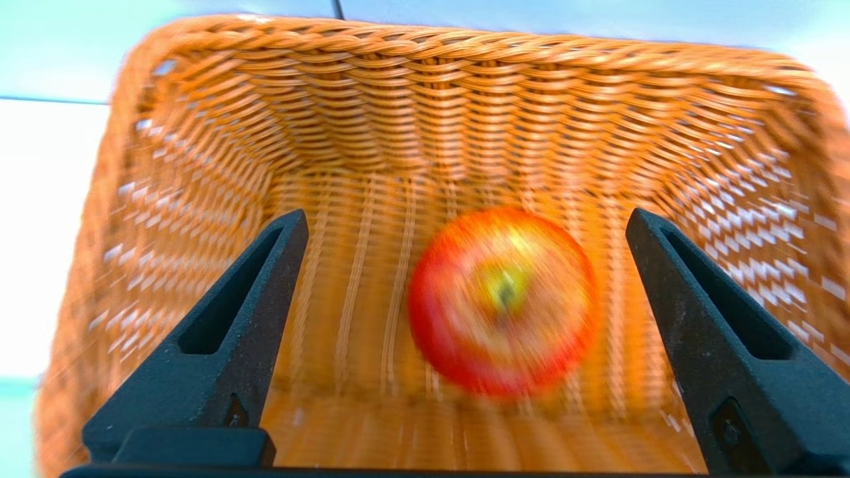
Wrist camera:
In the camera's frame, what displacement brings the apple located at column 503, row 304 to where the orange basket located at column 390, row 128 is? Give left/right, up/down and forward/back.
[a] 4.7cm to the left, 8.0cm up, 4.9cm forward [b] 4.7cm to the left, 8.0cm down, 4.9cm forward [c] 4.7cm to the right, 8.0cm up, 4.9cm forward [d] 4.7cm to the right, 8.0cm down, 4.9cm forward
[a]

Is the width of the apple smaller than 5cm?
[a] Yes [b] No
[b]

